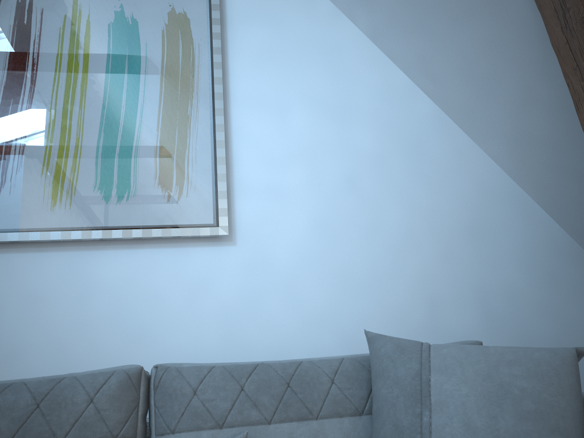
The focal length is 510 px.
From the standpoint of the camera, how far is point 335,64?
2303mm

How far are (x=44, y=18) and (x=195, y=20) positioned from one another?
0.61m

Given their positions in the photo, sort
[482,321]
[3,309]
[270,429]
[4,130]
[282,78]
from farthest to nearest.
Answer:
[282,78], [482,321], [4,130], [3,309], [270,429]

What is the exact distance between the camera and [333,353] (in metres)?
1.96

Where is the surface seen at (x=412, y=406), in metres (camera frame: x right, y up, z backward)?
(0.27, -0.41, -1.11)

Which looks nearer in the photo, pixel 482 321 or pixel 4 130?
pixel 4 130

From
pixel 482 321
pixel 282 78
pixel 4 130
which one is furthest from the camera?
pixel 282 78

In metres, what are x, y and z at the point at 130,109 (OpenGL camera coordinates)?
(-0.65, 0.44, -2.04)

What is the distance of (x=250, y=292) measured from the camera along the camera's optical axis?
1967 millimetres

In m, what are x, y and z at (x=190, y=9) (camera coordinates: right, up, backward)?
(-0.44, 0.91, -2.21)

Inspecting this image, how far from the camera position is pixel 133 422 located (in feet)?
3.99

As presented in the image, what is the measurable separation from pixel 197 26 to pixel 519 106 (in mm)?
1377

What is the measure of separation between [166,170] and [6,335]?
2.68ft

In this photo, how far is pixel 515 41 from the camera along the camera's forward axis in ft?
5.93

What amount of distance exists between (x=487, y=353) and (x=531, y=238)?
4.12 feet

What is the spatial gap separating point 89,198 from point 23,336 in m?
0.54

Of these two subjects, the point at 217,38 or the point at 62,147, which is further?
the point at 217,38

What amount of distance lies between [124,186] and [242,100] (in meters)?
0.62

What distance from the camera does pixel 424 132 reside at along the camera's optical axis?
2.29 metres

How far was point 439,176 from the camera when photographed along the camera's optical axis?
7.36 feet

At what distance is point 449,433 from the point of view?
3.42 ft

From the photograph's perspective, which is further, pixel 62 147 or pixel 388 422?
pixel 62 147

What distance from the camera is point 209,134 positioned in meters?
2.07
